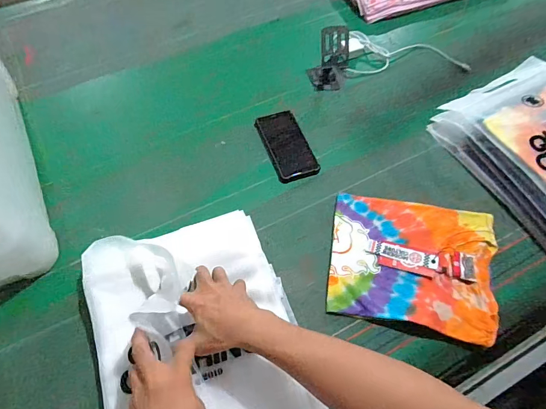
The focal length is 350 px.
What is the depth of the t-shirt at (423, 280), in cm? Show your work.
Edges: (326, 307), (499, 307)
Real span parallel to the image plane ≈ 28.6 cm
Span in the image = 499 − 326 = 173 px
Depth = focal length × real span / span in the image = 350 × 28.6 / 173 = 57.9 cm
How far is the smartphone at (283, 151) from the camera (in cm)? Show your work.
Edges: (272, 114), (302, 178)
Real span parallel to the image plane ≈ 14.1 cm
Span in the image = √((302 − 272)² + (178 − 114)²) = 71 px
Depth = focal length × real span / span in the image = 350 × 14.1 / 71 = 69.5 cm
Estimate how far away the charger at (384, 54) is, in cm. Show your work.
Edges: (346, 69), (469, 65)
Real span parallel to the image plane ≈ 27.5 cm
Span in the image = √((469 − 346)² + (69 − 65)²) = 123 px
Depth = focal length × real span / span in the image = 350 × 27.5 / 123 = 78.3 cm
